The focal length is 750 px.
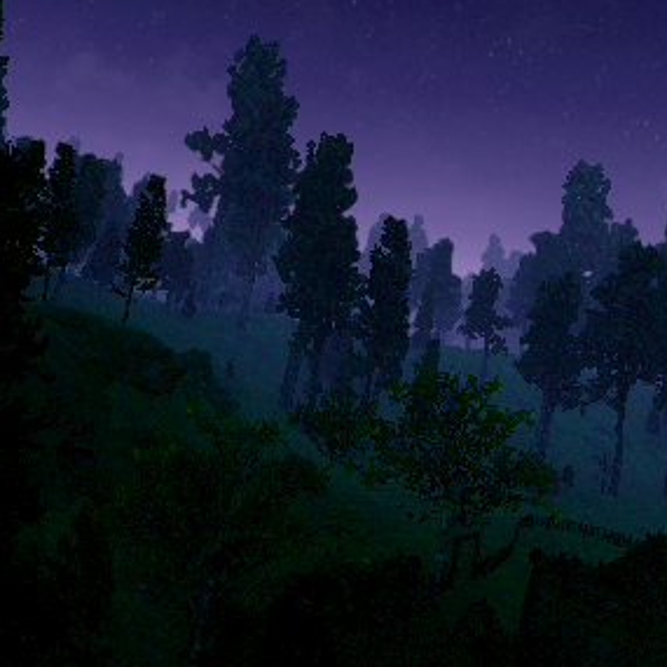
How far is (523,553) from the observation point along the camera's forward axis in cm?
7701

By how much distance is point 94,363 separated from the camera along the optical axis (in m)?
67.1

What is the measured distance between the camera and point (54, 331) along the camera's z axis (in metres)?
66.8

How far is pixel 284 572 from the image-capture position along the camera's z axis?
189 ft

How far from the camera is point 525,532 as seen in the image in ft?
268

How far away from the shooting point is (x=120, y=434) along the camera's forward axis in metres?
63.8
